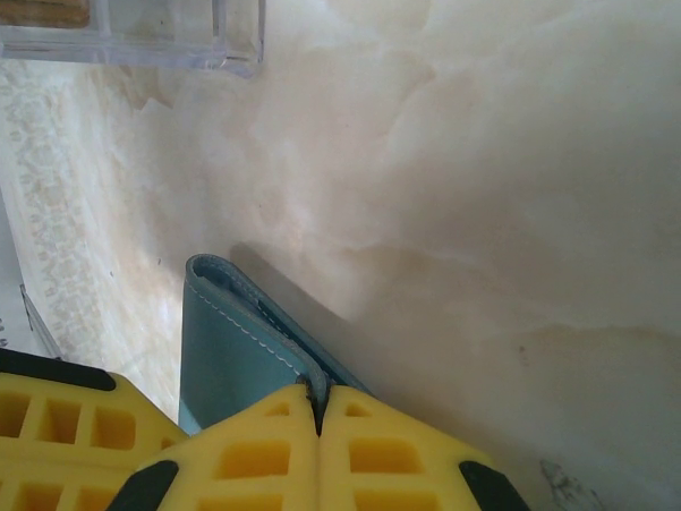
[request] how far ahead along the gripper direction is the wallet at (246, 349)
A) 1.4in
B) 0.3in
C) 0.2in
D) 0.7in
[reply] D) 0.7in
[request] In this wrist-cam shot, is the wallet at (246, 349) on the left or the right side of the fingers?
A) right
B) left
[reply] B) left
